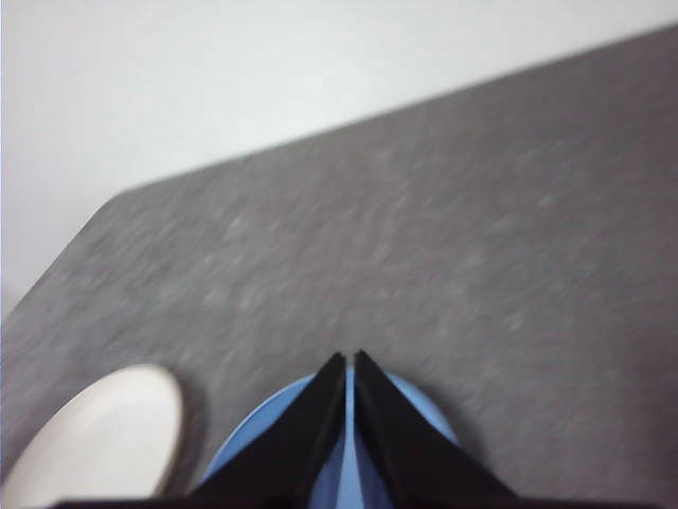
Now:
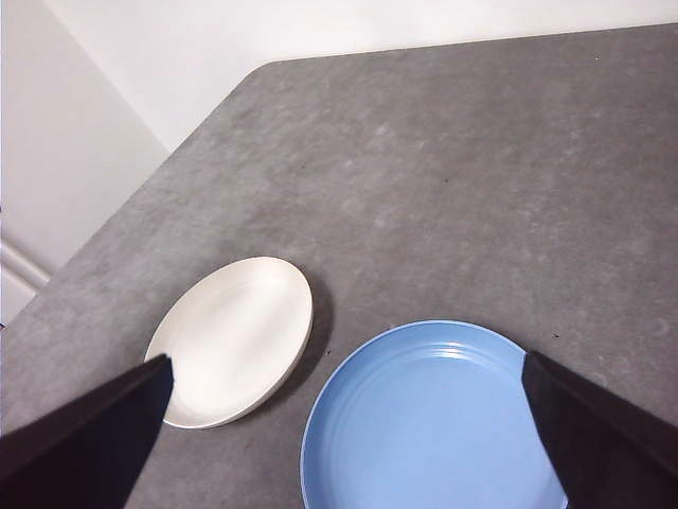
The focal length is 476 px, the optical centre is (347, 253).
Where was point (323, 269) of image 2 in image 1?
[194, 364]
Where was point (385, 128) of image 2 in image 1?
[239, 220]
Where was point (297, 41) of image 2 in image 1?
[145, 165]
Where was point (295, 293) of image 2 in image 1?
[161, 397]
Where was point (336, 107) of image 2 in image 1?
[191, 213]
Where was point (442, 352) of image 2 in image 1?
hidden
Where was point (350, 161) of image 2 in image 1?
[209, 256]
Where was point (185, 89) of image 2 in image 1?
[39, 236]
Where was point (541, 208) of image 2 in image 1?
[388, 250]
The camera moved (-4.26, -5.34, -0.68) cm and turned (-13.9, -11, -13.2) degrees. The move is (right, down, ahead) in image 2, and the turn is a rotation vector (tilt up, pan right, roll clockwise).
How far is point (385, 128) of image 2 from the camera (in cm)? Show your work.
Match in image 1: (239, 220)
Lens distortion: small
With the camera's turn undone = (239, 220) rotated by (13.9, 11, 13.2) degrees = (353, 88)
Shift in y = 88 − 128 = -40 px
Pixels from centre = 88 − 253 = -165 px
Depth = (focal length × move down − pixels from centre × move ahead) ÷ shift = (476 × (-5.34) − (-165) × (-0.68)) ÷ (-40) = (-2541.84 − 112.2) ÷ (-40) = -2654.04 ÷ (-40) = 66.4 cm
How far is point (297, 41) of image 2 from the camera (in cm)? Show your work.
Match in image 1: (145, 165)
Lens distortion: small
With the camera's turn undone = (145, 165) rotated by (13.9, 11, 13.2) degrees = (272, 11)
Shift in y = 11 − 41 = -30 px
Pixels from centre = 11 − 253 = -242 px
Depth = (focal length × move down − pixels from centre × move ahead) ÷ shift = (476 × (-5.34) − (-242) × (-0.68)) ÷ (-30) = (-2541.84 − 164.56) ÷ (-30) = -2706.4 ÷ (-30) = 90.2 cm
